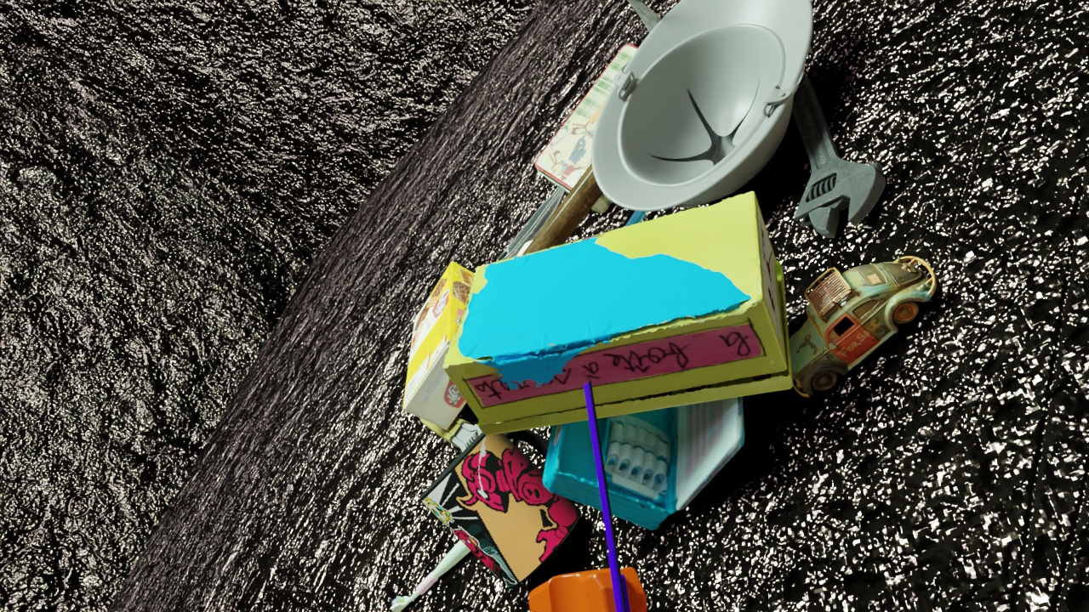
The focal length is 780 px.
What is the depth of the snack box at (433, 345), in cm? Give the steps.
Opposite edges: (452, 261), (440, 429)
Physical size ≈ 21.2 cm
Size in the image = sqrt((452 - 440)^2 + (429 - 261)^2) = 168 px
Distance = focal length * physical size / size in the image = 780 * 21.2 / 168 = 98.4 cm
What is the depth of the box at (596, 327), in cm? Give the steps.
Opposite edges: (444, 360), (785, 307)
Physical size ≈ 23.9 cm
Size in the image = sqrt((785 - 444)^2 + (360 - 307)^2) = 345 px
Distance = focal length * physical size / size in the image = 780 * 23.9 / 345 = 54.0 cm
